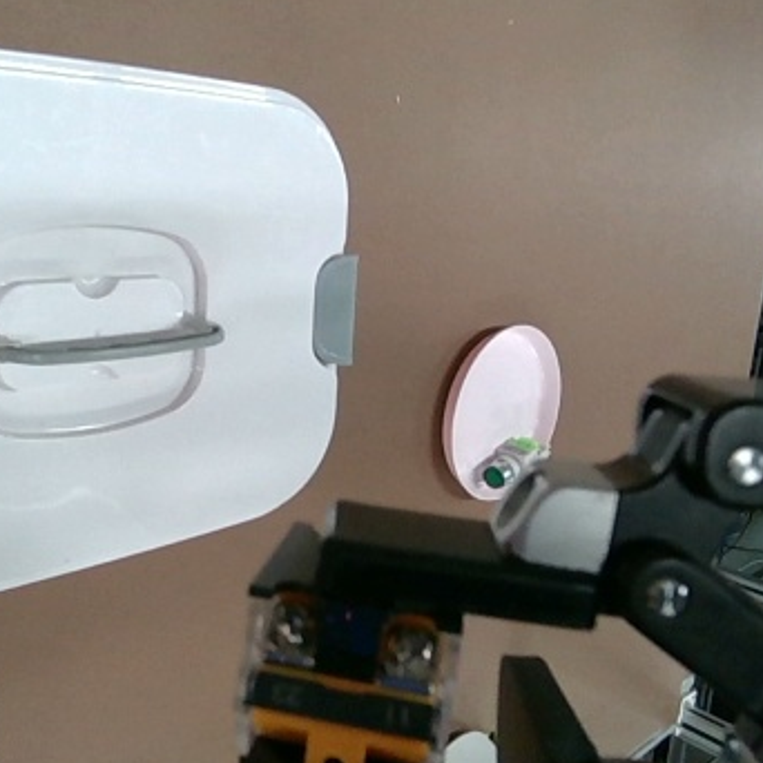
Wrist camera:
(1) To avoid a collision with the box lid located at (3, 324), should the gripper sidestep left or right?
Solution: Right.
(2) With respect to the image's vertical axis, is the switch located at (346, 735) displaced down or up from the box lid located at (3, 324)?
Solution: Down.
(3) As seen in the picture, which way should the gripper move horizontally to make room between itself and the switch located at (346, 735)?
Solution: Left.
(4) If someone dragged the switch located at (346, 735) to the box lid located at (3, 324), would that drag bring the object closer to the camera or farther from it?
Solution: Farther.
